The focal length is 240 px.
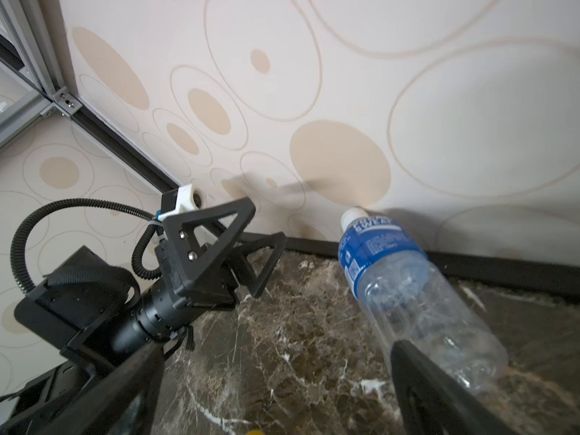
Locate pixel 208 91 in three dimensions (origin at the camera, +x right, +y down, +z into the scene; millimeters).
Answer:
(-85, -123, 249)

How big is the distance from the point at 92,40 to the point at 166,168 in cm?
25.5

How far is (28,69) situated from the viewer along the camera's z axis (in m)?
0.34

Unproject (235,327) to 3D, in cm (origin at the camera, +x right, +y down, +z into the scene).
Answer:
(-8.0, 14.9, 35.0)

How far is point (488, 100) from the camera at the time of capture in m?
0.14

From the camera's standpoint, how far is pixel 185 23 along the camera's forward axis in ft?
0.64

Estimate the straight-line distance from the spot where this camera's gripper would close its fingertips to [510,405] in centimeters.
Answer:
15.2

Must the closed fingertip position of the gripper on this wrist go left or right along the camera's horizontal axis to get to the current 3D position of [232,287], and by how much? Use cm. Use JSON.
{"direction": "left", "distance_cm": 6.2}

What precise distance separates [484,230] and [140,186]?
0.59 metres

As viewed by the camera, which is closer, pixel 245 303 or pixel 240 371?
pixel 240 371

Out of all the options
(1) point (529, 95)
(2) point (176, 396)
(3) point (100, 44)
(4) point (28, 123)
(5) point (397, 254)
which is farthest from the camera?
(4) point (28, 123)

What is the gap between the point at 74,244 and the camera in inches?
17.94

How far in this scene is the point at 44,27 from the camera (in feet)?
0.90

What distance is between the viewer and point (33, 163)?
41.8 cm

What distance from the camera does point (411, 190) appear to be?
218 millimetres

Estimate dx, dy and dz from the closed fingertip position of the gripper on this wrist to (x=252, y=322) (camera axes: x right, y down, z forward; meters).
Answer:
(-0.045, 0.085, 0.238)

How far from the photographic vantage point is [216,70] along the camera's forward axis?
0.724 feet

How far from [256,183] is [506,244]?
27.9cm

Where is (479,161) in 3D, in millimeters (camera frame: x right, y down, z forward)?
(125, -35, 168)

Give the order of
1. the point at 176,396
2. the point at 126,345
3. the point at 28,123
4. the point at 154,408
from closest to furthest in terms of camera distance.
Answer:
the point at 154,408
the point at 126,345
the point at 176,396
the point at 28,123

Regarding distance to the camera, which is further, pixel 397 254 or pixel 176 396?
pixel 176 396

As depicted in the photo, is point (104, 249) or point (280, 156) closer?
point (280, 156)

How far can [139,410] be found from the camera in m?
0.08

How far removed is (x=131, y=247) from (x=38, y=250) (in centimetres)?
14.8

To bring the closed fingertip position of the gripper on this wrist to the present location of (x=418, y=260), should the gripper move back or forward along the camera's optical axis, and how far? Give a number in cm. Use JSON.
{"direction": "forward", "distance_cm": 8.4}

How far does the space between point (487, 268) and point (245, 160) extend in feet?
0.89
